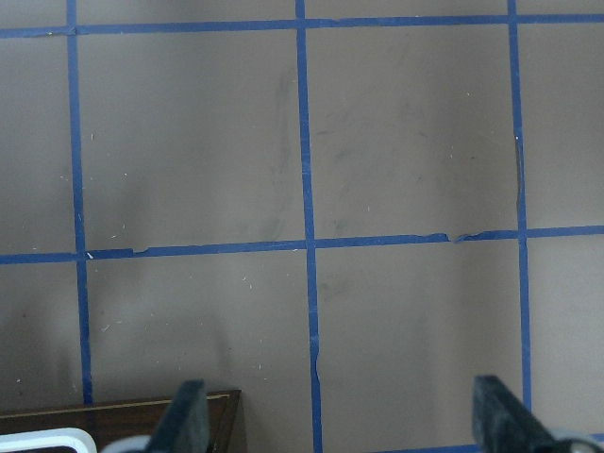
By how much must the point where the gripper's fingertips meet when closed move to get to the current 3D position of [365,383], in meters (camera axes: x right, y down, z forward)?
(0.056, 0.112, 0.319)

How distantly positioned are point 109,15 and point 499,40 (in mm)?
420

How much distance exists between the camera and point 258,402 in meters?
0.47

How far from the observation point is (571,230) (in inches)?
19.24

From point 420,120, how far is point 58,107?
0.38m

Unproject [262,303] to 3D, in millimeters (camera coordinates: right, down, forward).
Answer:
(-43, 81, 471)

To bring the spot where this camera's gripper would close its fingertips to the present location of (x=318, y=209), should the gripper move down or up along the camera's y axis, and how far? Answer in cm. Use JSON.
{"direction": "up", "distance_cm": 7.8}

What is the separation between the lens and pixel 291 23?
467mm

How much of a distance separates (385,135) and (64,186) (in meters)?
0.34

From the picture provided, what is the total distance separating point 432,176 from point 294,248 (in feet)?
0.56

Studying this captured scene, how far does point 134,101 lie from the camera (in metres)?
0.46

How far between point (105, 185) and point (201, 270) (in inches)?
5.29

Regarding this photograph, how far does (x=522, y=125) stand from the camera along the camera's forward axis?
483 millimetres

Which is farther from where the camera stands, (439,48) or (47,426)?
(439,48)

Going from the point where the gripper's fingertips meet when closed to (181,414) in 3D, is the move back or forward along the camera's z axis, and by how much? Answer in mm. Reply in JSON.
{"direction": "back", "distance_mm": 39}

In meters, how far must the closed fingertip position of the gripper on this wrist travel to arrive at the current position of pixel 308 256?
0.31

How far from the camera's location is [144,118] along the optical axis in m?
0.46

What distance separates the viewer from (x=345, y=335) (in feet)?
1.56

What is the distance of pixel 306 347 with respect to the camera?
1.557ft

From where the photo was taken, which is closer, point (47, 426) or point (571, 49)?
point (47, 426)

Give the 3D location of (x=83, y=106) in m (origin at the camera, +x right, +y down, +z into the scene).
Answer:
(-0.230, -0.128, 0.457)

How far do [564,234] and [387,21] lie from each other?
30.6 centimetres

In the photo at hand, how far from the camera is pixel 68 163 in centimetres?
45.8

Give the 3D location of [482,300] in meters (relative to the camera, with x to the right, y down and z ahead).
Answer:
(0.198, 0.080, 0.484)
